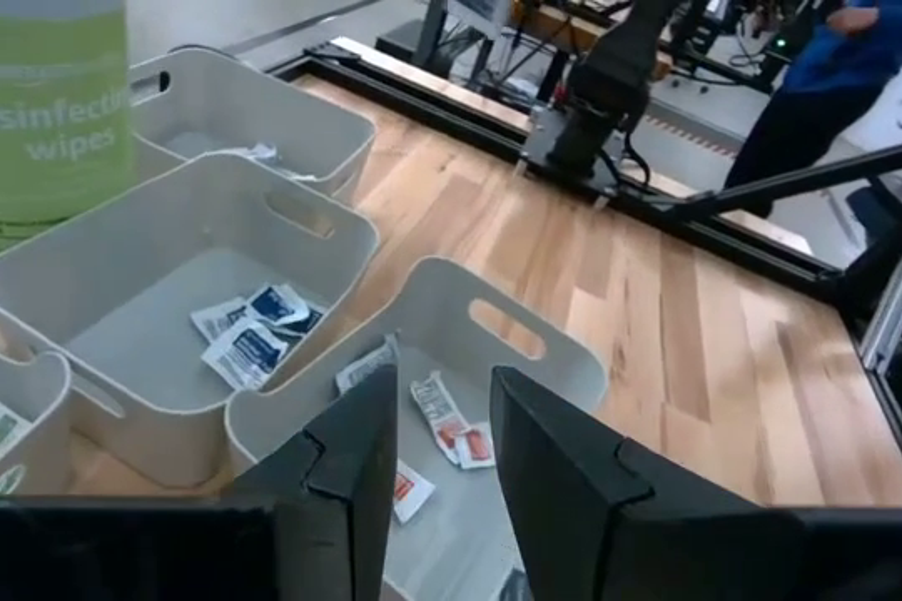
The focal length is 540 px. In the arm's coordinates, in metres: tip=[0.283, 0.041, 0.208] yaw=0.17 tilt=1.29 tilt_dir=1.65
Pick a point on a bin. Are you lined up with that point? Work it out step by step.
Bin: pixel (91, 292)
Where the gripper would land if lowered straight down: below the image
Error right in the image ≈ -0.158 m
Error up in the image ≈ 0.191 m
Image right, in the arm's axes = (cos(yaw), sin(yaw)) = (cos(0.17), sin(0.17)) = (0.986, 0.169)
Image up, in the arm's axes = (-sin(yaw), cos(yaw)) = (-0.169, 0.986)
Move = error right × image right + error up × image up = -0.158 × (0.986, 0.169) + 0.191 × (-0.169, 0.986) = (-0.188, 0.162) m
Goal = tip + move = (0.283, 0.041) + (-0.188, 0.162) = (0.095, 0.203) m
Length of the move = √((-0.188)² + 0.162²) = 0.248 m
Lined up (within 0.02 m)? 0.248 ≥ 0.02, so no
